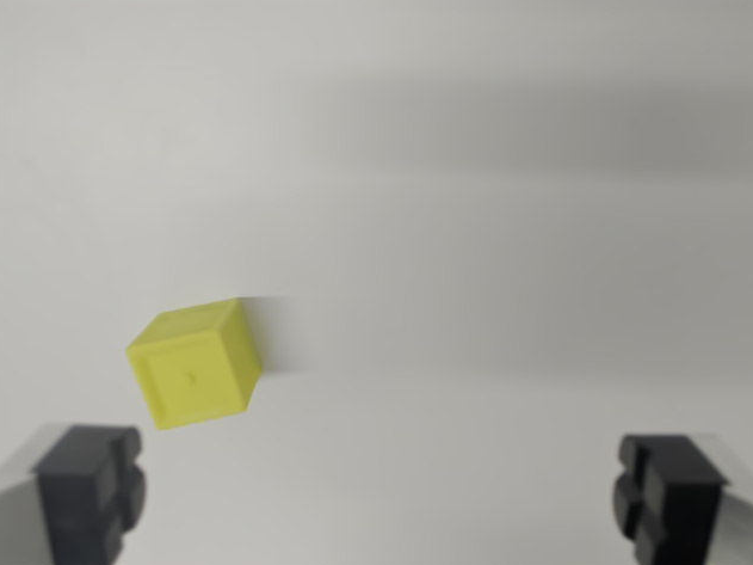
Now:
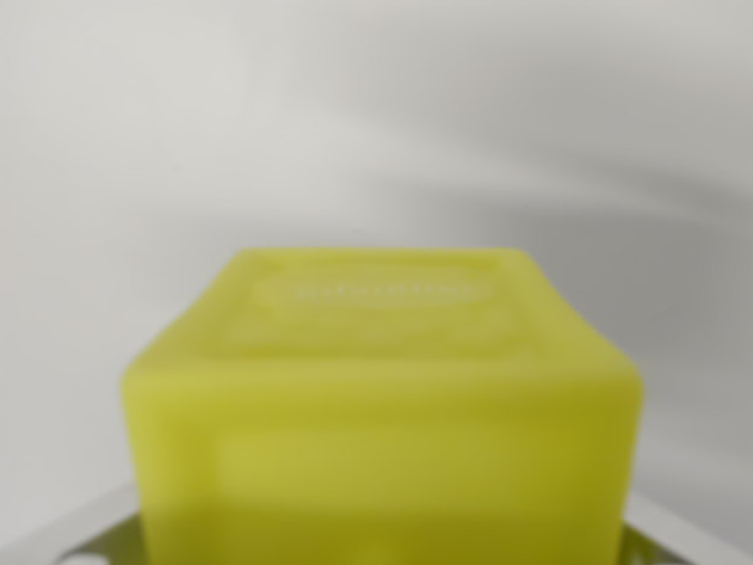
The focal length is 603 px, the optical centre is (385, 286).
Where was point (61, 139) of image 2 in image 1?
[11, 327]
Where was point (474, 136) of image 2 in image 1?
[236, 273]
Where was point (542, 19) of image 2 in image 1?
[250, 205]
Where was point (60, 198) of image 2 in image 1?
[19, 358]
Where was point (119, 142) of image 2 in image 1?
[42, 322]
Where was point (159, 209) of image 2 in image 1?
[74, 352]
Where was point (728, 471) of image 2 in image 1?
[456, 423]
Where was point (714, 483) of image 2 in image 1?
[450, 432]
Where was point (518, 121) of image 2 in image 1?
[257, 259]
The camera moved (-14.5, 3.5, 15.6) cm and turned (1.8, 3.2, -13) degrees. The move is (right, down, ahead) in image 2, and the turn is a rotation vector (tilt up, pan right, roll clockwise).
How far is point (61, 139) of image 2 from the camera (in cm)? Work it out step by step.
In image 1: (11, 327)
Lens distortion: small
Corrected for the turn = (11, 327) rotated by (-1.8, -3.2, 13) degrees = (-39, 255)
Parallax in y = 255 - 139 = 116 px
Pixels from centre = 255 - 286 = -31 px
Depth = (focal length * move down - pixels from centre * move ahead) / parallax = (603 * 3.5 - (-31) * 15.6) / 116 = (2110.5 - (-483.6)) / 116 = 2594.1 / 116 = 22.4 cm
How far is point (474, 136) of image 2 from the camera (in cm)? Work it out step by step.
In image 1: (236, 273)
Lens distortion: small
Corrected for the turn = (236, 273) rotated by (-1.8, -3.2, 13) degrees = (205, 254)
Parallax in x = 205 - 474 = -269 px
Pixels from centre = 205 - 385 = -180 px
Depth = (focal length * move right - pixels from centre * move ahead) / parallax = (603 * (-14.5) - (-180) * 15.6) / (-269) = (-8743.5 - (-2808)) / (-269) = -5935.5 / (-269) = 22.1 cm
